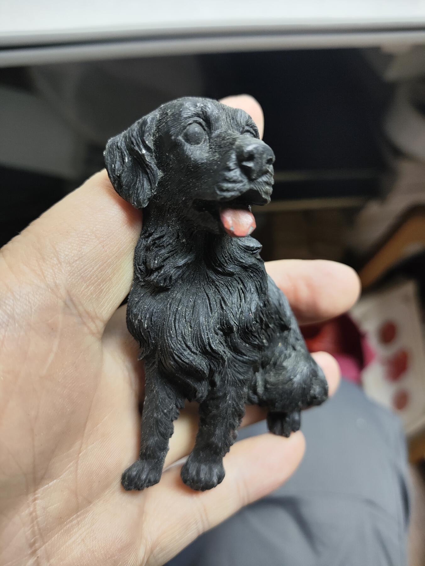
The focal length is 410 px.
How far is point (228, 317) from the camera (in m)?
0.090
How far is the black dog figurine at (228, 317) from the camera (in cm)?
11.6
